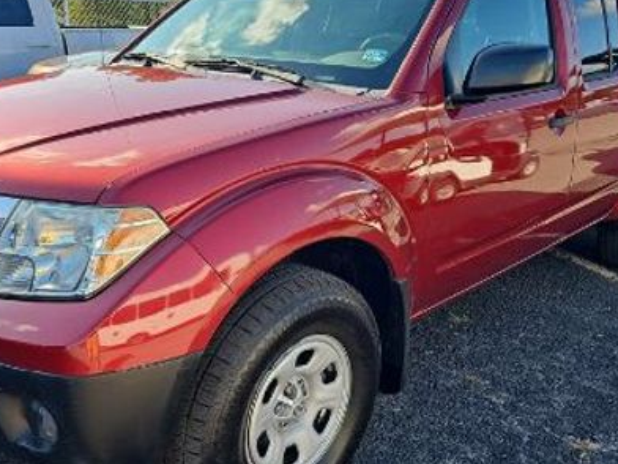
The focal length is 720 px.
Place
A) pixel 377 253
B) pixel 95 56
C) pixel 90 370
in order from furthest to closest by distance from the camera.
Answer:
1. pixel 95 56
2. pixel 377 253
3. pixel 90 370

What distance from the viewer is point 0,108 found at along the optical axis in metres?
2.33

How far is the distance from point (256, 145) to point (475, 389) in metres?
1.76

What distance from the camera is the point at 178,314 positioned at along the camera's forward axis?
5.76ft

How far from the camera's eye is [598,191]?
13.0 feet

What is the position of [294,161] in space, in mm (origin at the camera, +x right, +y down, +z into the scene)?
(-44, -203, 2091)

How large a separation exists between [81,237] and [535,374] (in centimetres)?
239

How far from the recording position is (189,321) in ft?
5.84

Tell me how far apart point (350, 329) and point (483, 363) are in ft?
4.60

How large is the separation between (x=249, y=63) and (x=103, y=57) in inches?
50.2

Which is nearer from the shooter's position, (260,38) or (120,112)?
(120,112)

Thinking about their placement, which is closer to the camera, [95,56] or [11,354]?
[11,354]

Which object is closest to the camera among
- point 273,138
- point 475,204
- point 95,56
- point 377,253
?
point 273,138

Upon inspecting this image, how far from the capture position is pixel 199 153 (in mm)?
1897

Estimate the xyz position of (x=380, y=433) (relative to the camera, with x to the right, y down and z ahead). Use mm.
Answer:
(279, 788, 2852)

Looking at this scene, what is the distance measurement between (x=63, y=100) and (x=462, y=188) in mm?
1479

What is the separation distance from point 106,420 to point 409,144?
1.35 meters

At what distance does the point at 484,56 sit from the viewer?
2.58 meters

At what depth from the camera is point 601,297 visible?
14.3 feet

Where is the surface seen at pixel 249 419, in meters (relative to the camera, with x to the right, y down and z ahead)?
(-0.17, 0.53, 2.07)

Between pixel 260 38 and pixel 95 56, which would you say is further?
pixel 95 56

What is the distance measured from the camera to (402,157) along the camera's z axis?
2458 mm

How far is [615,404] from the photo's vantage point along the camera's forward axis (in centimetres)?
315
